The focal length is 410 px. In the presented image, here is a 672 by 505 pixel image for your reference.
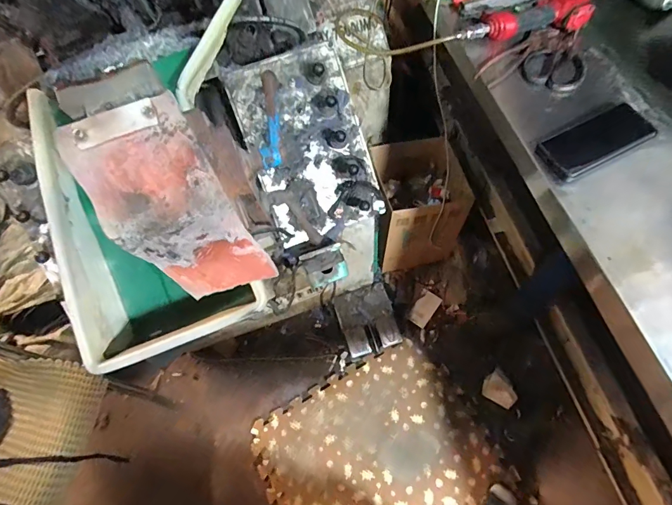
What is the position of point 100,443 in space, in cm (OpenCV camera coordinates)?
(-81.5, 66.1, 141.2)

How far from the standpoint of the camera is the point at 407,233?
3.888 feet

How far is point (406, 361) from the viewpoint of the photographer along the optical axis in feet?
4.209

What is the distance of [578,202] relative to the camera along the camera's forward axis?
1.927 feet

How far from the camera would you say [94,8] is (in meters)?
0.635

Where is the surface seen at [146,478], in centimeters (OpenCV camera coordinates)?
(-59.4, 70.8, 128.2)

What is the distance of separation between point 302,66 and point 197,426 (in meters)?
1.139

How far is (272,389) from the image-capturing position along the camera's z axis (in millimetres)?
1318

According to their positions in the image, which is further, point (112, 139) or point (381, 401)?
point (381, 401)

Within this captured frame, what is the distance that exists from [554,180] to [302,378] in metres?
0.971

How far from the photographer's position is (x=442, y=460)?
114.0cm

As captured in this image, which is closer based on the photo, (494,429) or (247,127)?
(247,127)

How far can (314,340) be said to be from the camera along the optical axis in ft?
4.429

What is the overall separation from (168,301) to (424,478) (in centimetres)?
86.5

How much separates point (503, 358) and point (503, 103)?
0.834 meters

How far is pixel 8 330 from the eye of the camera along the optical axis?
1.654 m

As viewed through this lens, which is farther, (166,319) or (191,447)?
(191,447)

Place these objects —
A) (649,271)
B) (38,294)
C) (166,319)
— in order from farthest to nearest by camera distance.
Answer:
(38,294) → (166,319) → (649,271)

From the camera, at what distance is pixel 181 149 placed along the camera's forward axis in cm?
39.0

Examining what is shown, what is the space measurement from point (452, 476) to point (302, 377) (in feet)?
1.682

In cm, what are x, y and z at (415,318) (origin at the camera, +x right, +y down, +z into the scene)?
(26.2, 21.6, 134.2)

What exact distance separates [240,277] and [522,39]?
635 mm

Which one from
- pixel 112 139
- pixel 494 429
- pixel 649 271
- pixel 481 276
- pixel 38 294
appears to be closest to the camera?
pixel 112 139
